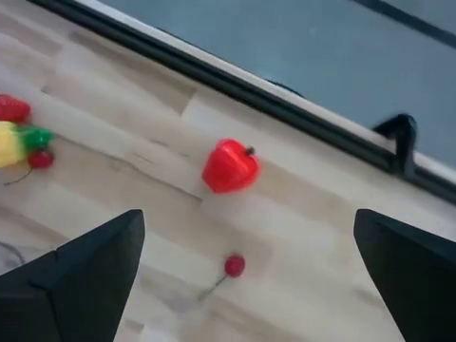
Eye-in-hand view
Operator: How far is the stemmed cherry from where the picture was taken?
Robot: 0.327 metres
Operator: How wide does the red fruit measure?
Robot: 0.055 metres
Operator: Can you estimate how far the red fruit at pixel (231, 166) is from the stemmed cherry at pixel (232, 266)?
Robot: 0.106 metres
